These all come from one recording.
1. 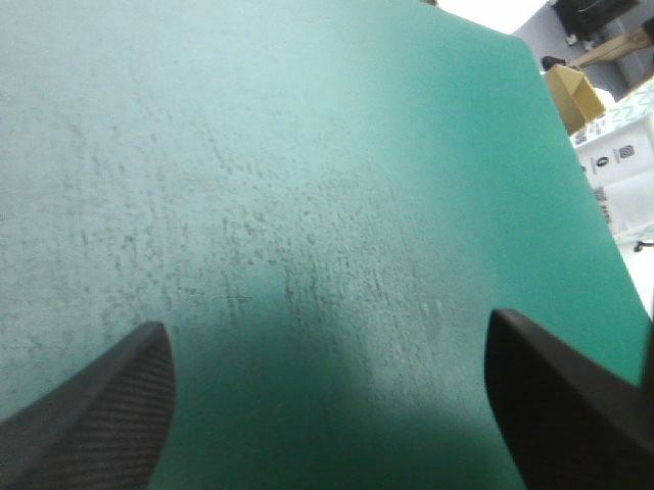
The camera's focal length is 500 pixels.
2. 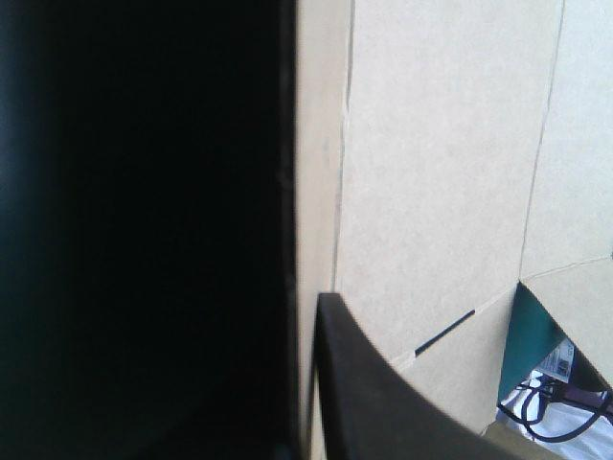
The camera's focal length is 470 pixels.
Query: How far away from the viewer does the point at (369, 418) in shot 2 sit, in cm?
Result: Close to 6.7 centimeters.
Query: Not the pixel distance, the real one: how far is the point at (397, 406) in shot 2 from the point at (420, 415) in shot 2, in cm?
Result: Straight line: 0.4 centimeters.
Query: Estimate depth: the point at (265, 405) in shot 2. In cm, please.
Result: That's 7.2 centimeters.
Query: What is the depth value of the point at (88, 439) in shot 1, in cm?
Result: The camera is 8.1 centimeters from the point at (88, 439) in shot 1.
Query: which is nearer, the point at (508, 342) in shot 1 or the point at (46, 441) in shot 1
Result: The point at (46, 441) in shot 1 is closer.
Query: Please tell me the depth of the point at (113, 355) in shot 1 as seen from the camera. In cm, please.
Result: It's 10.0 centimeters away.
